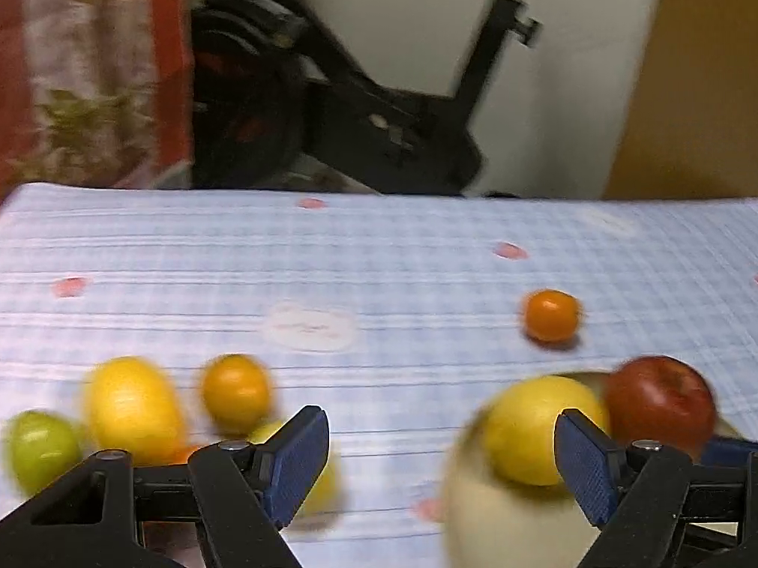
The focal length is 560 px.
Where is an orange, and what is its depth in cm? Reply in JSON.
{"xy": [236, 391], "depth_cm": 23.7}
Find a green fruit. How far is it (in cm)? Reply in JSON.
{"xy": [41, 447], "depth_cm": 18.5}
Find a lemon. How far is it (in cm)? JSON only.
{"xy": [133, 406], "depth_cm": 20.3}
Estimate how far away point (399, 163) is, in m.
1.041
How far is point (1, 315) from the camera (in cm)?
28.0
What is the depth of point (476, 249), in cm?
41.4
